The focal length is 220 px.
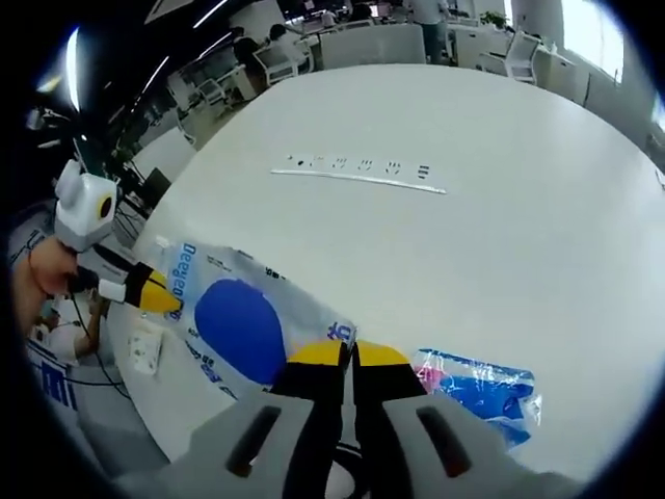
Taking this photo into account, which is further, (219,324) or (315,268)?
(315,268)

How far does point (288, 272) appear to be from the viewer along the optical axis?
0.808 feet

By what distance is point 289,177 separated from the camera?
13.30 inches

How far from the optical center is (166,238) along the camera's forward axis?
0.373 metres

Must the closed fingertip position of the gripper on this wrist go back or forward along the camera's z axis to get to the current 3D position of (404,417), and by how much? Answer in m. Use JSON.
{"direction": "back", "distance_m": 0.081}

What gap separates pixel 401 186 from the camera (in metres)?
0.268

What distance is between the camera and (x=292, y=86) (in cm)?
65.7

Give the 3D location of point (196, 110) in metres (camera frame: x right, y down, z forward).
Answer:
(-3.374, -3.012, 3.513)

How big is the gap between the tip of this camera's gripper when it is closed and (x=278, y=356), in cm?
6.7

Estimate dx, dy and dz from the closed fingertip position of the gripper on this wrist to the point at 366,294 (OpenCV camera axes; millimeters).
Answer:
(10, -4, 82)

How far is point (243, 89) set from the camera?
3.091m

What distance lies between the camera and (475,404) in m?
0.124

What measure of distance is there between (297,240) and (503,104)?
0.527 meters

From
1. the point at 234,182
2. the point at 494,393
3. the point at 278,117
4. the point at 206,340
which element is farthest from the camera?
the point at 278,117

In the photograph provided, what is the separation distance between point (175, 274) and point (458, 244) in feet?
0.989

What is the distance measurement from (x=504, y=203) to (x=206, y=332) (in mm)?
358

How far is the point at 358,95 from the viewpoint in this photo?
1.495ft

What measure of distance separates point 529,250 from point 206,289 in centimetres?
34.0

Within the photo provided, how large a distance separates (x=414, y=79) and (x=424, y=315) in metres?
0.592

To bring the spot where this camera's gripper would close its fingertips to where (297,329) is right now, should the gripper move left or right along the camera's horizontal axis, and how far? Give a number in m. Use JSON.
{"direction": "left", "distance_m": 0.043}

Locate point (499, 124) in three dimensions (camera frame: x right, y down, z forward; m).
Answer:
(0.293, -0.222, 0.292)

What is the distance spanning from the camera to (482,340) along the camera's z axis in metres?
0.156

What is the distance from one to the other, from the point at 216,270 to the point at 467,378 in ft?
0.810

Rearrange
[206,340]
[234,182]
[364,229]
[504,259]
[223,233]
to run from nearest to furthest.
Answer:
[206,340] → [504,259] → [364,229] → [223,233] → [234,182]

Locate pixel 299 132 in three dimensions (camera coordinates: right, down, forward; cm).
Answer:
(-9.3, -23.0, 41.5)

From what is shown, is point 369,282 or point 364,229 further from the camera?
point 364,229

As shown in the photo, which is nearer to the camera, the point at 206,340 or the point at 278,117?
the point at 206,340
